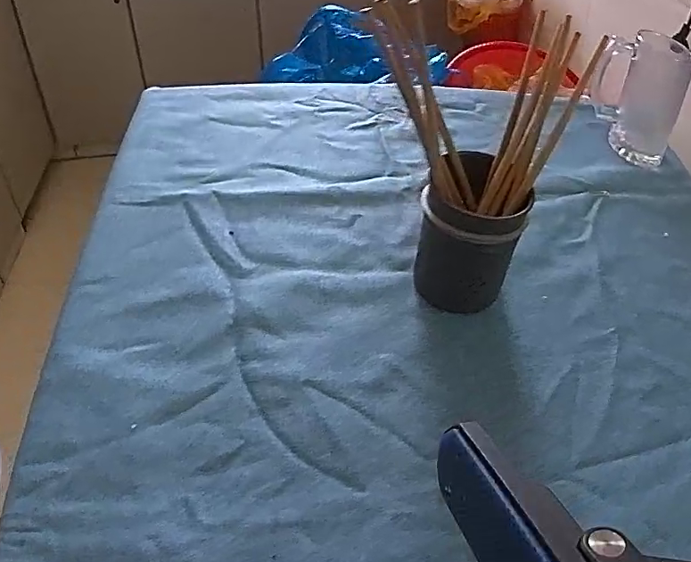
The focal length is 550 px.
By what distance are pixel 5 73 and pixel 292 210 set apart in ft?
4.19

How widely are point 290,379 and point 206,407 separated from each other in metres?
0.06

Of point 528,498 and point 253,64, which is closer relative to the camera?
point 528,498

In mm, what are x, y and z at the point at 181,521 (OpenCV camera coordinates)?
(-94, 148, 300)

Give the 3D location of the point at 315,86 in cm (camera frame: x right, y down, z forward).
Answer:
(-3.1, -24.0, 65.3)

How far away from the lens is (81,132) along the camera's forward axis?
1632mm

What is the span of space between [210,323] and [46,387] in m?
0.13

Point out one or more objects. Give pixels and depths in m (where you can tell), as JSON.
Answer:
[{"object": "glass mug", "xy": [648, 110]}, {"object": "blue tablecloth", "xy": [269, 409], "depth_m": 0.361}, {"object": "dark round holder", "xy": [470, 257], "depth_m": 0.385}]

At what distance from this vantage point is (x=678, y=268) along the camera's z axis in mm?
493

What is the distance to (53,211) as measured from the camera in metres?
1.51

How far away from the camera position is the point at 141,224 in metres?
0.47

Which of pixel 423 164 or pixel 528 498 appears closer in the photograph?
pixel 528 498

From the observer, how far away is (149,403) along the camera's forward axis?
0.35m

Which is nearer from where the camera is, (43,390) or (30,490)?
(30,490)

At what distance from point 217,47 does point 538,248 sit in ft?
4.25

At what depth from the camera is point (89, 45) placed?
139.8cm

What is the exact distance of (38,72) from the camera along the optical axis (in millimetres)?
1431

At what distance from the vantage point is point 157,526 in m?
0.29
